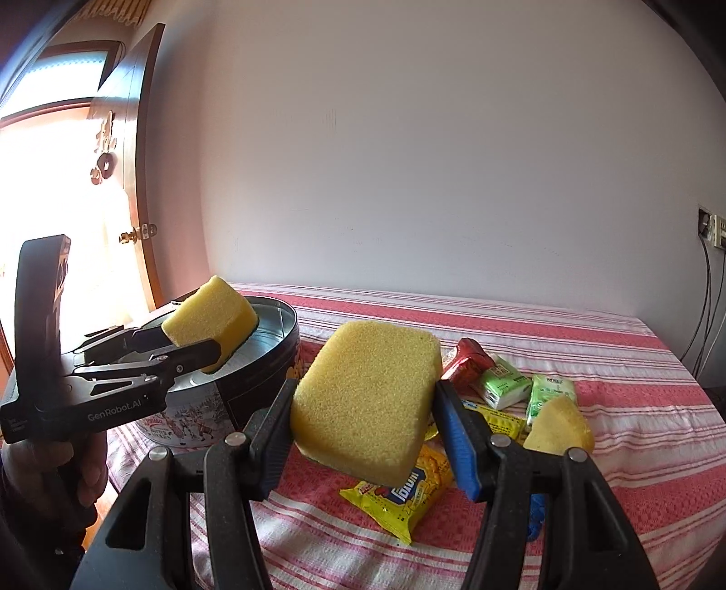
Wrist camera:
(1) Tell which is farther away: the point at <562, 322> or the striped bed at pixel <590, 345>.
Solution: point at <562, 322>
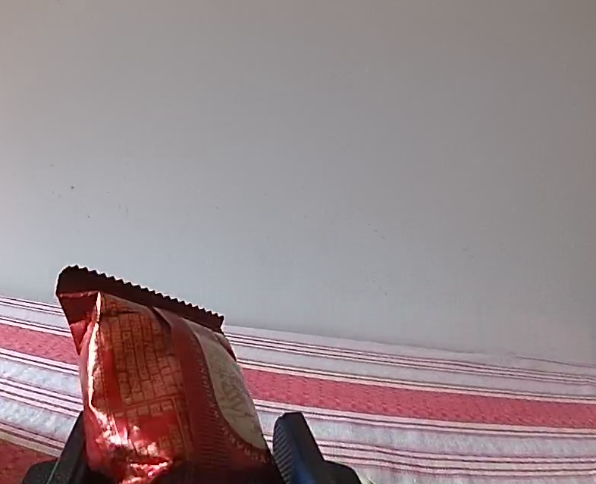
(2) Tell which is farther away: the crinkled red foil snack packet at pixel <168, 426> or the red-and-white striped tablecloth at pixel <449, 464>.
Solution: red-and-white striped tablecloth
